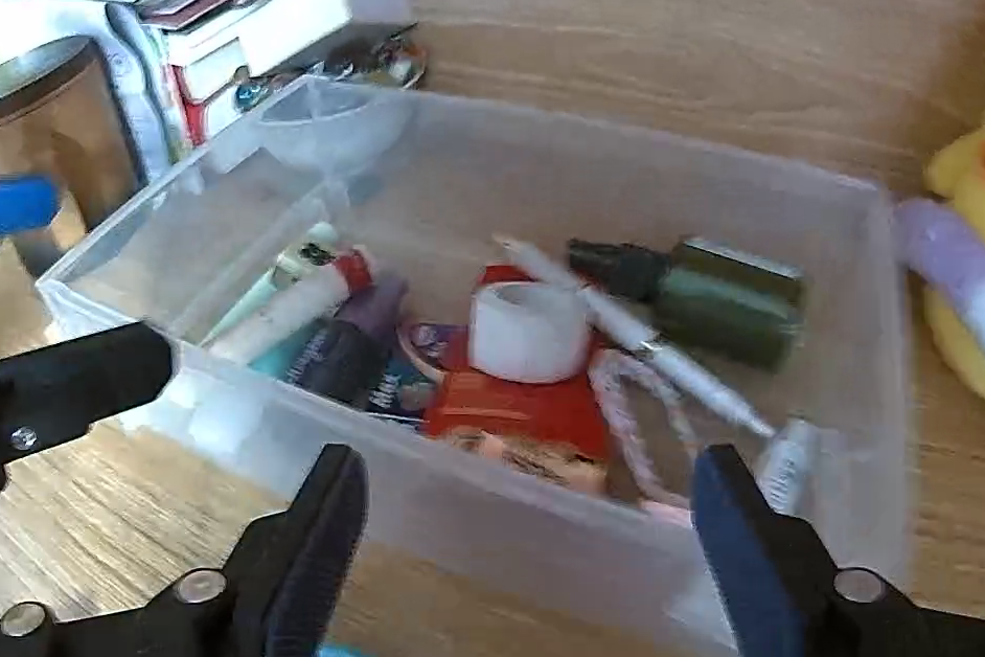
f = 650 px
### Which object has less sideways clearance from the picture's right border, the tape roll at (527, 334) or the dark green bottle at (725, 300)?
the dark green bottle

### Which direction, left or right, would a camera pan that heads away from the dark green bottle at (725, 300)?
left

